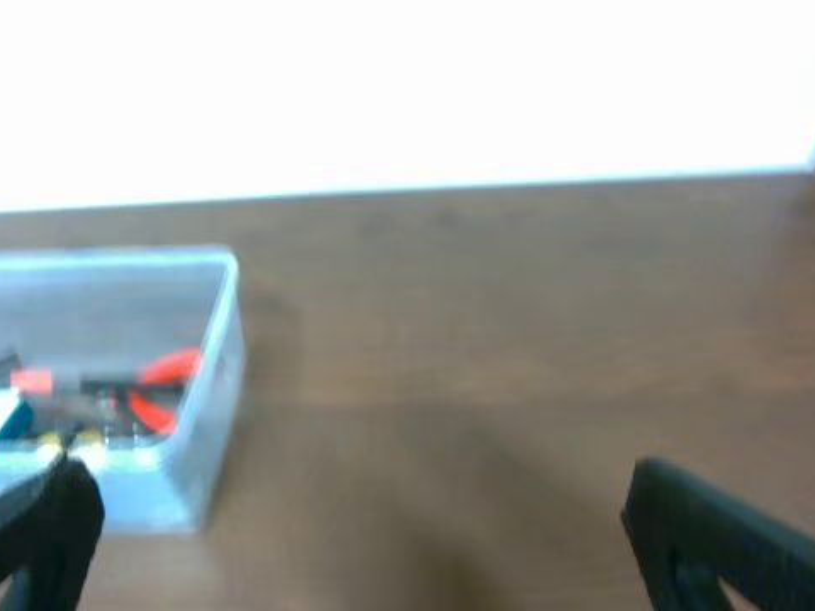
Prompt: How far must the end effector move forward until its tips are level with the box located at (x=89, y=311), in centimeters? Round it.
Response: 33 cm

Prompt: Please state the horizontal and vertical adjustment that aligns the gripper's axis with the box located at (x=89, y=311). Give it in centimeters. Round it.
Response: 22 cm to the left and 12 cm down

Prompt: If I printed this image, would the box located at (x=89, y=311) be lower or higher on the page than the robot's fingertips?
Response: higher

